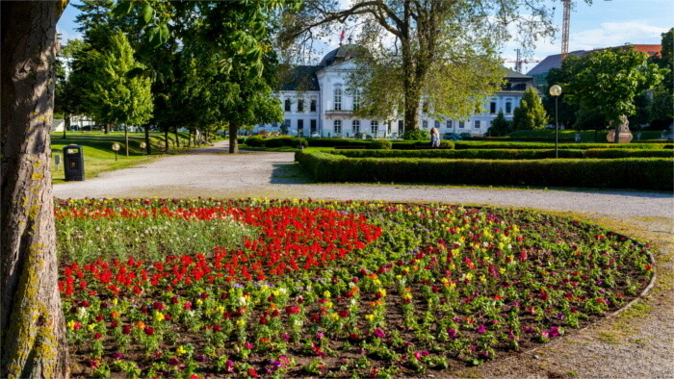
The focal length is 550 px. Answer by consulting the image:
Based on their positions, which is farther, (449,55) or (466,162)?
(449,55)

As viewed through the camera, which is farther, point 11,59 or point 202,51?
point 202,51

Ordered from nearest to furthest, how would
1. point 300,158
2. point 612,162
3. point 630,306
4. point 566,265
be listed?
point 630,306 → point 566,265 → point 612,162 → point 300,158

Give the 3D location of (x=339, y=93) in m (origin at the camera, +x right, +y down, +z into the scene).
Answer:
(0.31, -12.41, 70.88)

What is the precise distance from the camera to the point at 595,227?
8070 millimetres

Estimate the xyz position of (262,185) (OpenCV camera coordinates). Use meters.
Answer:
(-1.94, -0.11, 14.23)

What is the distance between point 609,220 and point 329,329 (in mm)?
6742

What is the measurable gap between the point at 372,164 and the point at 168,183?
5.50 m

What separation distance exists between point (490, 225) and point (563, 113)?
62629 millimetres

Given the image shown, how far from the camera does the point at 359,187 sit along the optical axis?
545 inches

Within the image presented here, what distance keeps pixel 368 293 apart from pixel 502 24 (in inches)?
771

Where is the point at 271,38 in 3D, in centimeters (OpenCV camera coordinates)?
(-312, -712, 2584)

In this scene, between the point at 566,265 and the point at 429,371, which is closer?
the point at 429,371

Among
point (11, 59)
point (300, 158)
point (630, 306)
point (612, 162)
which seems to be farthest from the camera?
point (300, 158)

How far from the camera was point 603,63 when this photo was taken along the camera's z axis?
38.5 m

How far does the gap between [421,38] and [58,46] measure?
20973 millimetres

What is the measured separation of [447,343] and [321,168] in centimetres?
1162

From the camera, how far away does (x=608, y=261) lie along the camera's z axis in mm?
6094

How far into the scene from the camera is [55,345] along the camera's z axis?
319cm

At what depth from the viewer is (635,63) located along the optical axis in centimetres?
3688

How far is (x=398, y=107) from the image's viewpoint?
2666 cm

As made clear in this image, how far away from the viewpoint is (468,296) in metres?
4.89

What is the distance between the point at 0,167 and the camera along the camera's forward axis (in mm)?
3078
